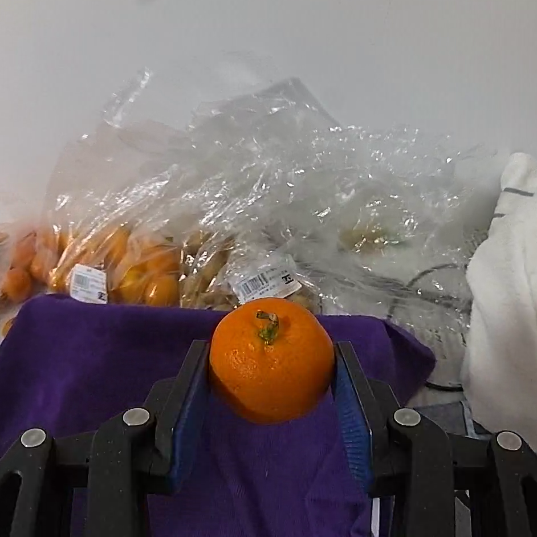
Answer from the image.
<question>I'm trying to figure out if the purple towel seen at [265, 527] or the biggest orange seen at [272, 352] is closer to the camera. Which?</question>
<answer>the biggest orange</answer>
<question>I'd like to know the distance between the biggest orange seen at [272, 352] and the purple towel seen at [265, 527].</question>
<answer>about 154 mm</answer>
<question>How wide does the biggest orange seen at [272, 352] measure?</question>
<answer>about 38 mm</answer>
